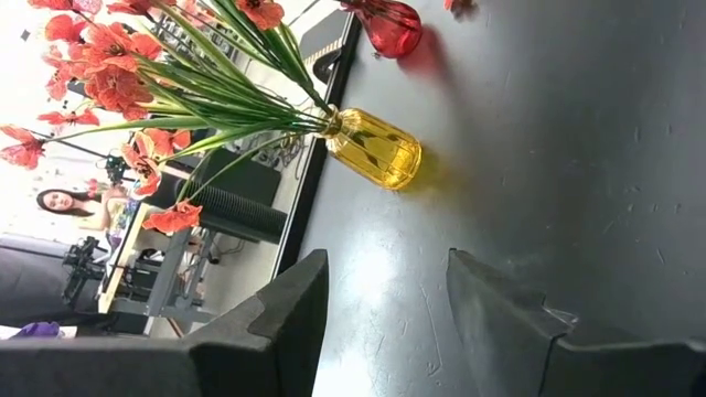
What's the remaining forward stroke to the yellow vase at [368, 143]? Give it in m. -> 0.254 m
